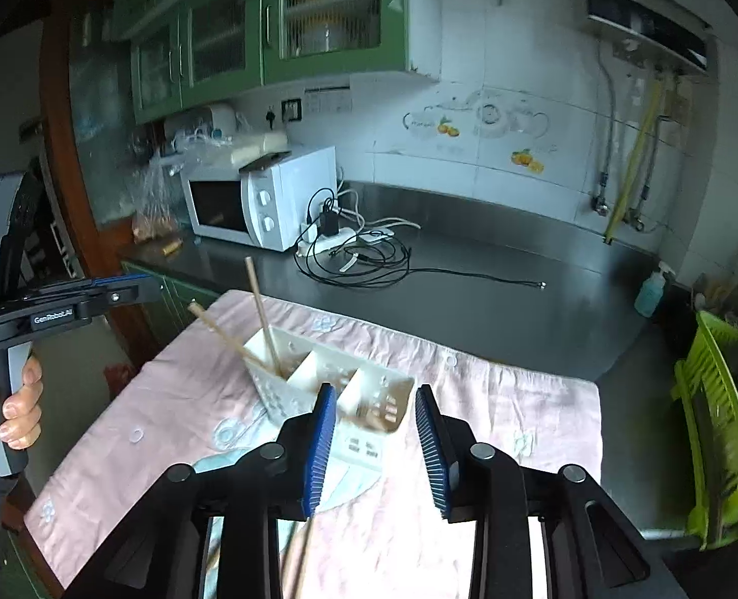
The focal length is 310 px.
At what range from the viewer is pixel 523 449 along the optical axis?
367mm

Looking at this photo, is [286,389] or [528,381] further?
[528,381]

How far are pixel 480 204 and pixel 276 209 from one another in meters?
0.591

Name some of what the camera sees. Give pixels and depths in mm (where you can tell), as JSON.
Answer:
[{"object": "white utensil holder", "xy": [374, 376], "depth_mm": 334}, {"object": "green dish rack", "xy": [720, 452]}, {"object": "soap bottle", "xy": [651, 289]}, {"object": "pink towel", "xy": [501, 427], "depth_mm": 401}]

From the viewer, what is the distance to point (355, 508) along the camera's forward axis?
12.50 inches

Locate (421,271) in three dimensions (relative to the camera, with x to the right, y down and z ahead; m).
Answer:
(0.133, -0.072, 0.778)

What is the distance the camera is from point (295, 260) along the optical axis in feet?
2.701

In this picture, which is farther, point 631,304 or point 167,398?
point 631,304

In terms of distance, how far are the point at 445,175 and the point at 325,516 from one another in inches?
36.08

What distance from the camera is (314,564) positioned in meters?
0.255

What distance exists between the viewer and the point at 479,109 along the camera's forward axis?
734mm

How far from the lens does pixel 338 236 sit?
2.870ft

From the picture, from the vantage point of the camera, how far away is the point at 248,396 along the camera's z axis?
0.452m

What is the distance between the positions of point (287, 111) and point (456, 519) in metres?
1.200

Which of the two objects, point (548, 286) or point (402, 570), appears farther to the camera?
point (548, 286)

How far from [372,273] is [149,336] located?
3.894ft

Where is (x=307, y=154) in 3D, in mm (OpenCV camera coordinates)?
(-170, -404, 798)

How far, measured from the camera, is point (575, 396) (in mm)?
426
